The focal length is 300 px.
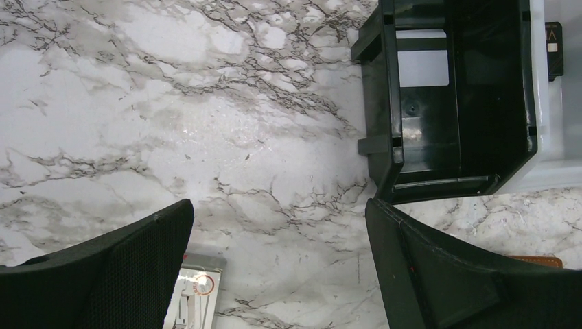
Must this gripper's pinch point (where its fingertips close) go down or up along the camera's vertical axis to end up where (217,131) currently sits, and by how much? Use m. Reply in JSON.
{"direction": "up", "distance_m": 0.053}

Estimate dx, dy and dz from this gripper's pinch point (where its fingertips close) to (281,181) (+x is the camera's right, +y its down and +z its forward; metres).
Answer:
(-0.005, -0.006, 0.139)

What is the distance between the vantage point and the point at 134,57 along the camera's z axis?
271 millimetres

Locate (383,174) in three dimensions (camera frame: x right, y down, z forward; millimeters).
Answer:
(75, 5, 250)

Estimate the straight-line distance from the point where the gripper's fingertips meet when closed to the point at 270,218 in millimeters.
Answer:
144

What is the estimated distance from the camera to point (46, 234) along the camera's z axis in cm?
26.7

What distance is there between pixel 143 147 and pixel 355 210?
211mm

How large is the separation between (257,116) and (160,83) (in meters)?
0.09

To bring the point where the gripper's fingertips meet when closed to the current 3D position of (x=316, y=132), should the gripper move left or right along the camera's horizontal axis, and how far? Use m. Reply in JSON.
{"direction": "right", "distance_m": 0.030}

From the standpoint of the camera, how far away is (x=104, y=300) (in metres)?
0.08

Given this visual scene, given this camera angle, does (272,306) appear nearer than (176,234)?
No

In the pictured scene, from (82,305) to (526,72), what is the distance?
300mm

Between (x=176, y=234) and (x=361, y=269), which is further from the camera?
(x=361, y=269)

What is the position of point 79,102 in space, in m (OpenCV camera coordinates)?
(-0.194, -0.060, 0.267)

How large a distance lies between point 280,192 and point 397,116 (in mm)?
129

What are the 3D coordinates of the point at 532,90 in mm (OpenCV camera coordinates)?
(185, -61, 229)

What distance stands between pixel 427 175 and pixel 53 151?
1.162 ft

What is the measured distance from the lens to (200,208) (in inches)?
11.07

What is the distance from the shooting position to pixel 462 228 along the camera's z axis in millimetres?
311

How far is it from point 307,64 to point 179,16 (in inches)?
4.98

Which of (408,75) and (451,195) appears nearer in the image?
(451,195)

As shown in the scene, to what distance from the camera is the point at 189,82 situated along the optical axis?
0.28 meters

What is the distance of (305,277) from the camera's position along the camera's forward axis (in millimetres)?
294

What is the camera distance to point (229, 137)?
0.28 metres

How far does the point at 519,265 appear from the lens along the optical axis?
66mm
